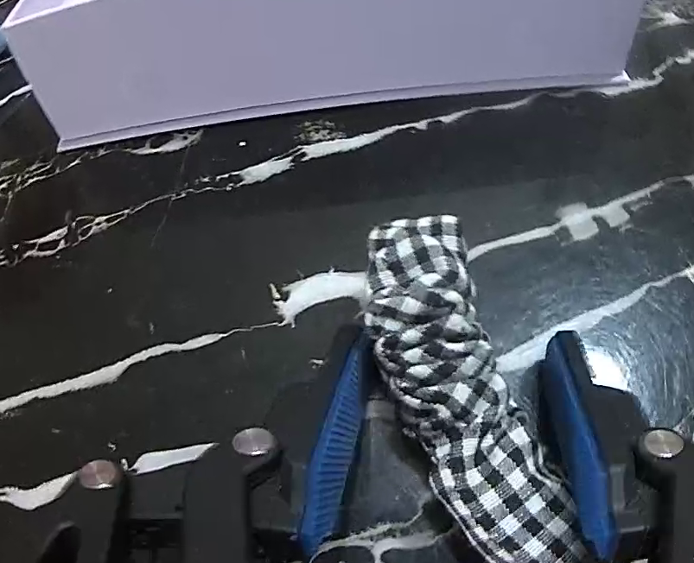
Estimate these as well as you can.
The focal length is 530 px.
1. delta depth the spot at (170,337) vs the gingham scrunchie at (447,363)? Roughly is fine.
46 mm
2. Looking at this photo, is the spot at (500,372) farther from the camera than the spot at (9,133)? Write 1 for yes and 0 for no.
0
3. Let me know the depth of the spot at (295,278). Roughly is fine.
148 mm
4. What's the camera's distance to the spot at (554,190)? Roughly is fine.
152 mm
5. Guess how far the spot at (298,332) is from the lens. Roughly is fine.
140 mm
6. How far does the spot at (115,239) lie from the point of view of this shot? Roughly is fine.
163 mm
